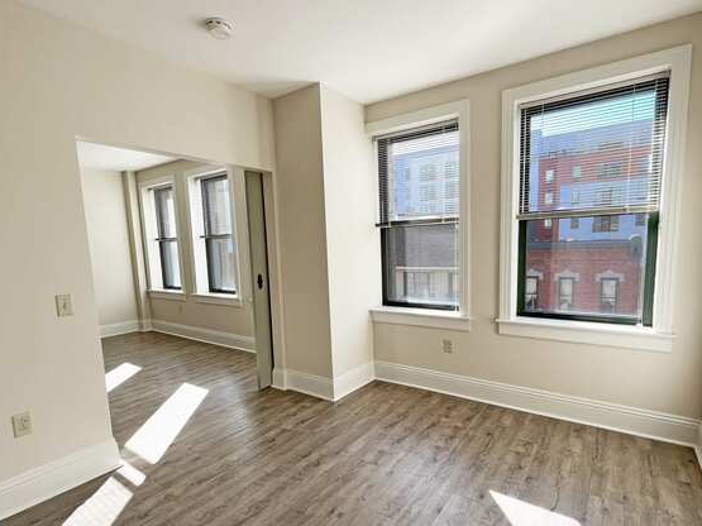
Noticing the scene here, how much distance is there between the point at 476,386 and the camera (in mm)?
3064

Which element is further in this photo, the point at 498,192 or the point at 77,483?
the point at 498,192

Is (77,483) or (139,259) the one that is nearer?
(77,483)

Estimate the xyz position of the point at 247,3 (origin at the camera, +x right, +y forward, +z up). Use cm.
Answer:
(-56, 195, 142)

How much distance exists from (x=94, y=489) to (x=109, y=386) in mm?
1906

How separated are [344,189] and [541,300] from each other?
191 cm

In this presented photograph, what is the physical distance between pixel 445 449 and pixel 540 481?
0.57 metres

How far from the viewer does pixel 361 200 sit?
3.45 metres

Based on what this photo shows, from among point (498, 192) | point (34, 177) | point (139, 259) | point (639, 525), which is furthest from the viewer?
point (139, 259)

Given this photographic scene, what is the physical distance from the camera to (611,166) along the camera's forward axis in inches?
97.8

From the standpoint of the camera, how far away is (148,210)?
5992 millimetres

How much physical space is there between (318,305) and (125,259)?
4.54 metres

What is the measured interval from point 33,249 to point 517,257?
3.24m

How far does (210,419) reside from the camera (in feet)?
9.67

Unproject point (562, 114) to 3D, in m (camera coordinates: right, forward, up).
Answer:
(1.58, 2.64, 1.11)

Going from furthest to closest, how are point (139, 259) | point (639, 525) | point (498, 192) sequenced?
point (139, 259) > point (498, 192) > point (639, 525)

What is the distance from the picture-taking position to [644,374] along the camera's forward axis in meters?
2.39

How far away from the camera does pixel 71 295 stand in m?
2.14

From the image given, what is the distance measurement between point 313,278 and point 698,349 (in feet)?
9.03

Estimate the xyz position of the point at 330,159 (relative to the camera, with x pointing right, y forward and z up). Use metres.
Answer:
(-0.17, 3.10, 0.90)

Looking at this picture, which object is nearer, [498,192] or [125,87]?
[125,87]

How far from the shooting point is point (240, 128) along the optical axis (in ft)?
9.97

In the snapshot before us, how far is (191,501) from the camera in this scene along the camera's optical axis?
2002mm
